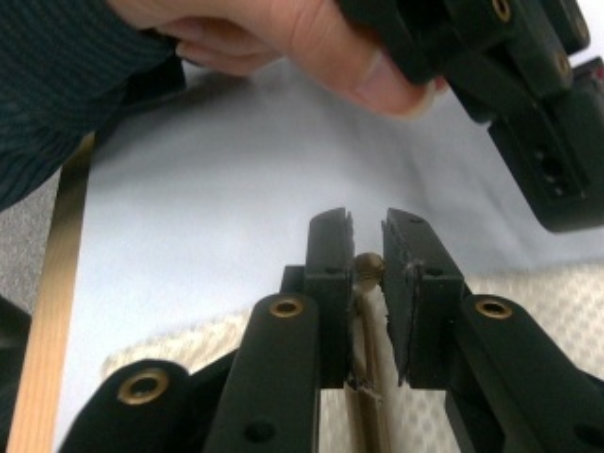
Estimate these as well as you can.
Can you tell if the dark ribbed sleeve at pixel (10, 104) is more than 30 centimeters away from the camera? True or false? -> false
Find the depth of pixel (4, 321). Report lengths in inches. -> 12.3 inches
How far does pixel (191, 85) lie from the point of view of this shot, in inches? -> 7.5 inches
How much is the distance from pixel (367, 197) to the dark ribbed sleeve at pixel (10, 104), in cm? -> 12.5 centimeters
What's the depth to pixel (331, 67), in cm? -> 9.9 centimeters
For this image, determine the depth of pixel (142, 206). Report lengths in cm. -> 16.0 centimeters
